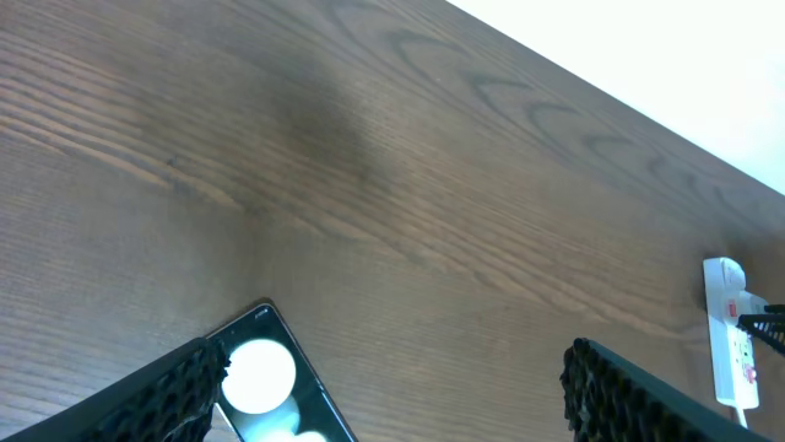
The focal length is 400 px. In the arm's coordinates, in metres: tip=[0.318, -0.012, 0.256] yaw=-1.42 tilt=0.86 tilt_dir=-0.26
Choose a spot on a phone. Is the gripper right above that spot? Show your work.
Phone: pixel (303, 419)
Going straight down, the gripper lands at: (258, 350)
Error right in the image ≈ 0.041 m
Error up in the image ≈ -0.054 m
Image right, in the arm's axes = (cos(yaw), sin(yaw)) = (cos(-1.42), sin(-1.42)) = (0.150, -0.989)
Image up, in the arm's axes = (-sin(yaw), cos(yaw)) = (0.989, 0.150)
Move = error right × image right + error up × image up = 0.041 × (0.150, -0.989) + (-0.054) × (0.989, 0.150) = (-0.047, -0.049) m
Target = tip + move = (0.318, -0.012) + (-0.047, -0.049) = (0.271, -0.061) m
Distance to move = √((-0.047)² + (-0.049)²) = 0.068 m
Lined up (within 0.02 m)? 0.068 ≥ 0.02, so no
